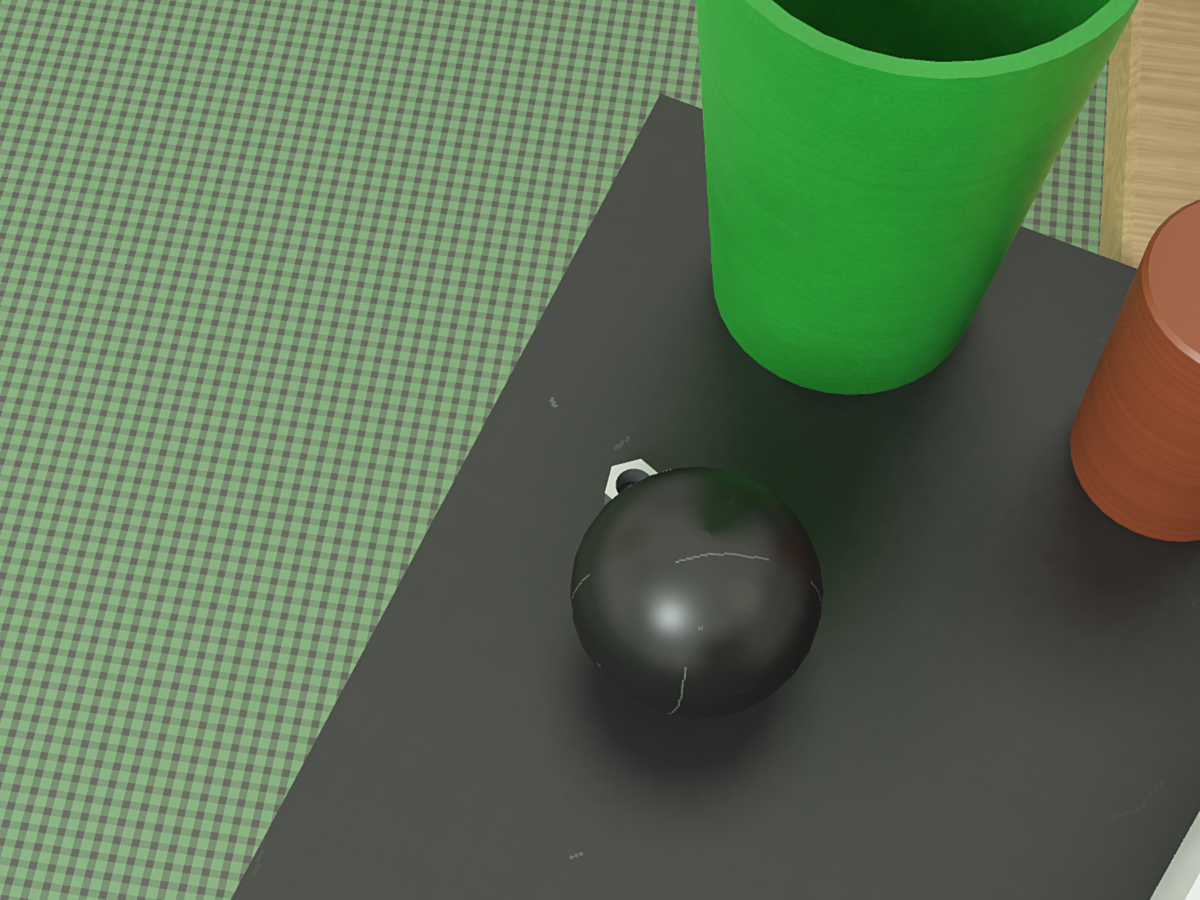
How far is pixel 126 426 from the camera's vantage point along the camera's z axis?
1.115 meters

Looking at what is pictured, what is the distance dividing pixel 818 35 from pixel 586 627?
10.7 cm

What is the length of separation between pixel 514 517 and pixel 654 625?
0.058 meters

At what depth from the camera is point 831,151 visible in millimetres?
356

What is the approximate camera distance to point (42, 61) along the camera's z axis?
1.218 metres

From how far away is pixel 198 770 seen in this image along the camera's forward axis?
103.3 cm

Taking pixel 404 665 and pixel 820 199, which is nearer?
pixel 820 199

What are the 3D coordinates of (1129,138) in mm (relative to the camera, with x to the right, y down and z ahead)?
(108, -63, 469)

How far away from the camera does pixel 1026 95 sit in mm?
341

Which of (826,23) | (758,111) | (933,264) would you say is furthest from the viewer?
(826,23)

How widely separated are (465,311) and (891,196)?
0.795m

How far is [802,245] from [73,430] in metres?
0.782

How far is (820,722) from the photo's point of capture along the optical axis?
0.403 m

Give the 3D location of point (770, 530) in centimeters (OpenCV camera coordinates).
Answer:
(2.8, 1.3, 37.7)

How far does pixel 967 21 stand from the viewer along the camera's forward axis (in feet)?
1.347

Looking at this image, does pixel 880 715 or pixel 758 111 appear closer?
pixel 758 111

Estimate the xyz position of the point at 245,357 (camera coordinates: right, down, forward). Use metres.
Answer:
(-0.175, -0.046, 1.135)

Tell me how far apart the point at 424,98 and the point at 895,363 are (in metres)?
0.819

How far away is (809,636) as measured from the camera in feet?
1.256

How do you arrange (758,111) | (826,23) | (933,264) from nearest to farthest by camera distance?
(758,111), (933,264), (826,23)

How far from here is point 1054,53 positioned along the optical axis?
1.097 ft

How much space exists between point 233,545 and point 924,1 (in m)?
0.723

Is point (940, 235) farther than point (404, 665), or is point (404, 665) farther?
point (404, 665)
